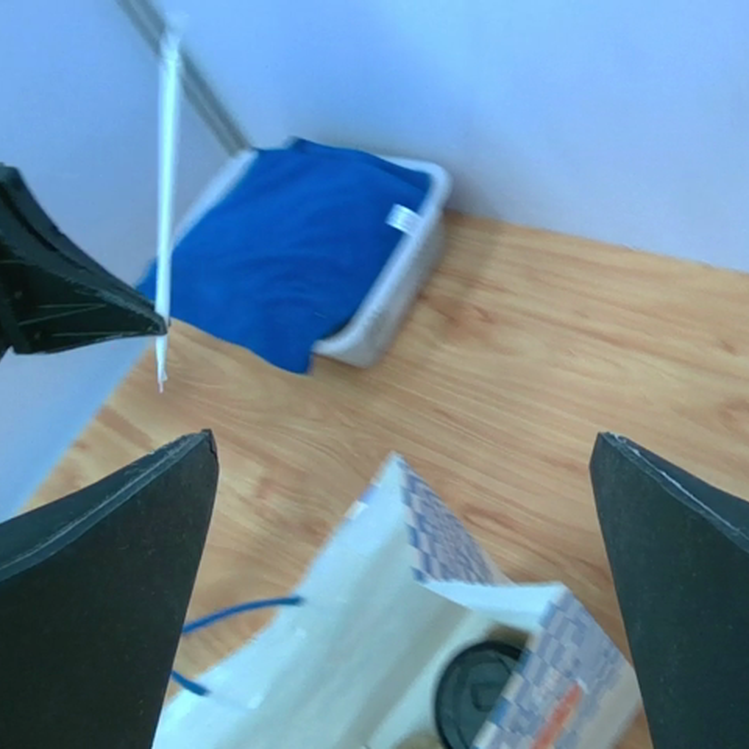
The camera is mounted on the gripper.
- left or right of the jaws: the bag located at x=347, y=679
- left
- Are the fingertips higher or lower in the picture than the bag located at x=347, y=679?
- higher
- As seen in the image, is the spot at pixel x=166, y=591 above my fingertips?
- no
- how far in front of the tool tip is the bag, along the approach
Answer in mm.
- 50 millimeters
